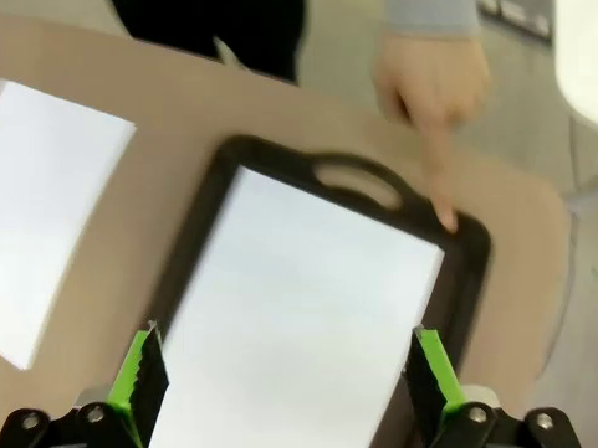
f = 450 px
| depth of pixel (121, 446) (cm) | 8.4 |
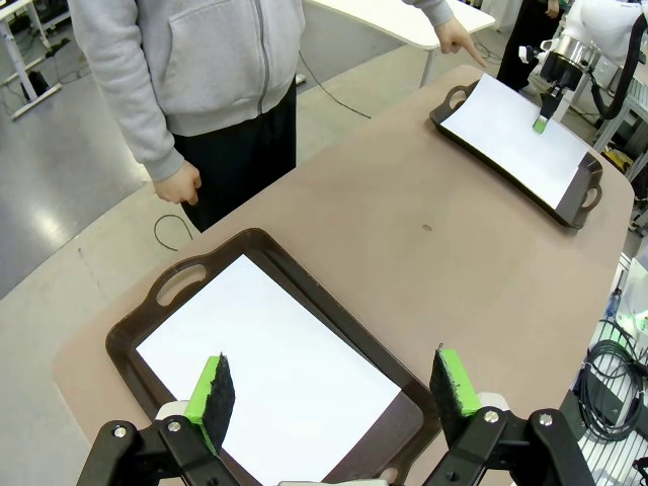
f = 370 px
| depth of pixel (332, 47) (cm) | 238.9 |
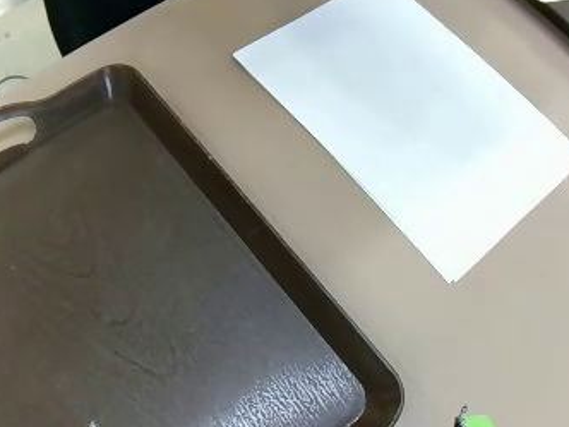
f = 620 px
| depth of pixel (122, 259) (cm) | 48.0 |
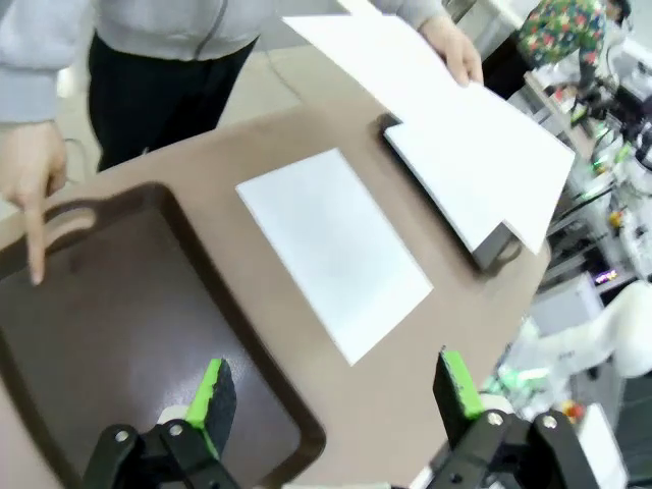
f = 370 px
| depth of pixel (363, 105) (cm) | 72.8 |
